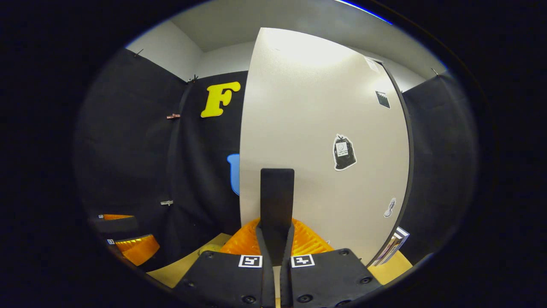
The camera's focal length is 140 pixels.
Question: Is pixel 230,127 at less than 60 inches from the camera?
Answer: Yes.

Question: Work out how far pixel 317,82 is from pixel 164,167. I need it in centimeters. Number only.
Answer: 96

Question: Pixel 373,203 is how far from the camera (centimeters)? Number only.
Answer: 15

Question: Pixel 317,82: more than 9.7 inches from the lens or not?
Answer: No.

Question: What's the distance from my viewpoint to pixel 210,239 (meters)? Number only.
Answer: 0.72

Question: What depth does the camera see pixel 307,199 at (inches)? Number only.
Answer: 6

